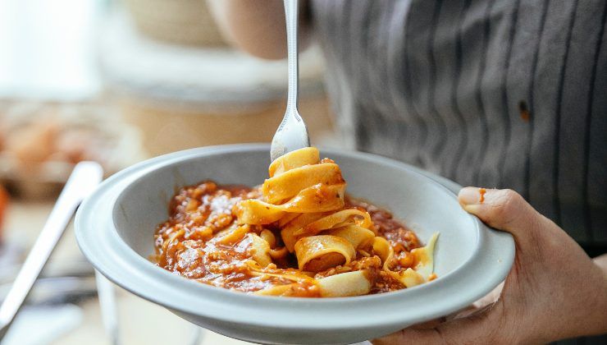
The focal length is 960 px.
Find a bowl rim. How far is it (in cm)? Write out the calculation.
Location: (281, 308)
Endpoints: (78, 242), (495, 285)
Size in pixels = √((495 − 78)² + (285 − 242)²) = 419 px
Actual size ≈ 22.0 cm
Distance = focal length × actual size / size in pixels = 960 × 22.0 / 419 = 50.4 cm
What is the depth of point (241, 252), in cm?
56.6
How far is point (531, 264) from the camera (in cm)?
60.4
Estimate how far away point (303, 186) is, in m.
0.582
